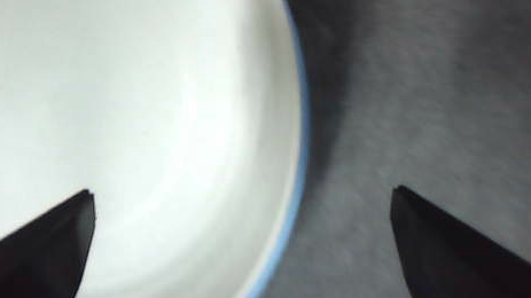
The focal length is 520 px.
In the gripper's frame, the white plate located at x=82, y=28 sits relative to its pointing line, up or down, at 1.9 centimetres up.
Lining my fingers up with the white plate takes a sideways move of 6.3 centimetres to the left.
Ignoring sideways offset, the white plate is ahead of the fingertips along the approach axis by 9.0 centimetres.
